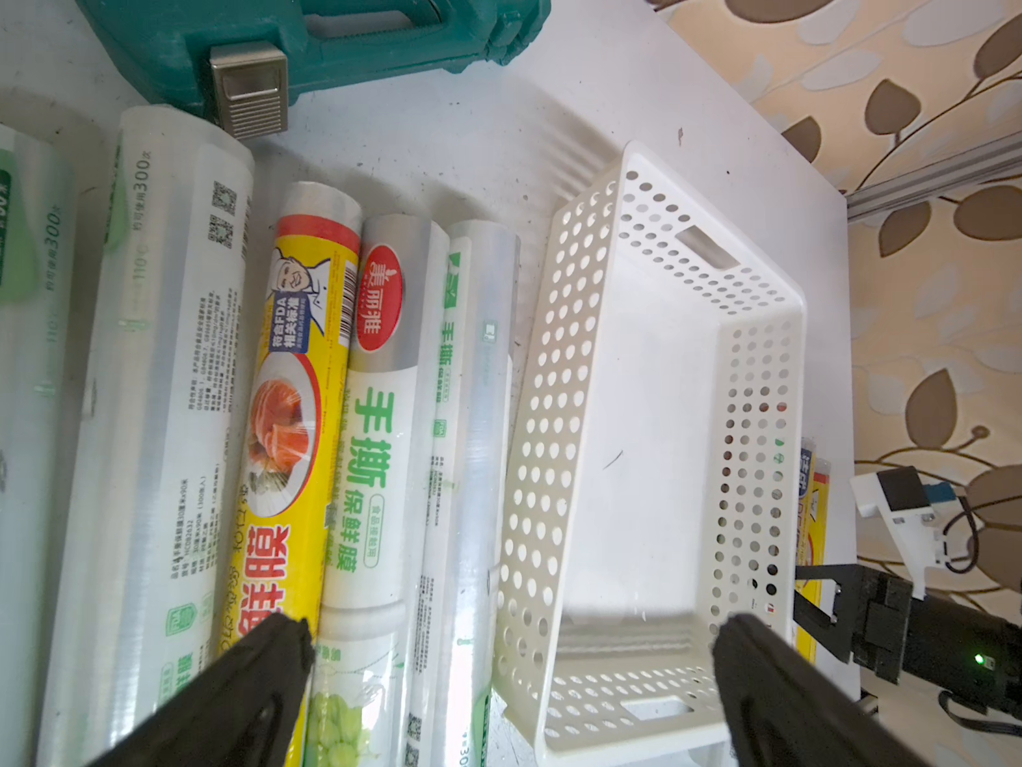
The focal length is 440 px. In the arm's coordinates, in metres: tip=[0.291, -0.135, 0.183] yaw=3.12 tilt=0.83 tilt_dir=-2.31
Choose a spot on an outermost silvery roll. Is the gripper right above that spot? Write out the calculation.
Outermost silvery roll: at (131, 646)
Going straight down, the gripper lands at: (345, 534)
Offset right in the image ≈ -0.073 m
Offset up in the image ≈ -0.027 m
Image right, in the arm's axes = (cos(yaw), sin(yaw)) = (cos(3.12), sin(3.12)) = (-1.000, 0.022)
Image up, in the arm's axes = (-sin(yaw), cos(yaw)) = (-0.022, -1.000)
Move = offset right × image right + offset up × image up = -0.073 × (-1.000, 0.022) + (-0.027) × (-0.022, -1.000) = (0.074, 0.025) m
New position = tip + move = (0.291, -0.135) + (0.074, 0.025) = (0.365, -0.110) m
Length of the move = √(0.074² + 0.025²) = 0.078 m
Lined up (within 0.02 m)? 0.078 ≥ 0.02, so no
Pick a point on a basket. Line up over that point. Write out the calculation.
Basket: at (655, 443)
Going straight down, the gripper lands at: (345, 534)
Offset right in the image ≈ 0.270 m
Offset up in the image ≈ 0.040 m
Image right, in the arm's axes = (cos(yaw), sin(yaw)) = (cos(3.12), sin(3.12)) = (-1.000, 0.022)
Image up, in the arm's axes = (-sin(yaw), cos(yaw)) = (-0.022, -1.000)
Move = offset right × image right + offset up × image up = 0.270 × (-1.000, 0.022) + 0.040 × (-0.022, -1.000) = (-0.271, -0.034) m
New position = tip + move = (0.291, -0.135) + (-0.271, -0.034) = (0.020, -0.169) m
Length of the move = √((-0.271)² + (-0.034)²) = 0.273 m
Lined up already (within 0.02 m)? 0.273 ≥ 0.02, so no
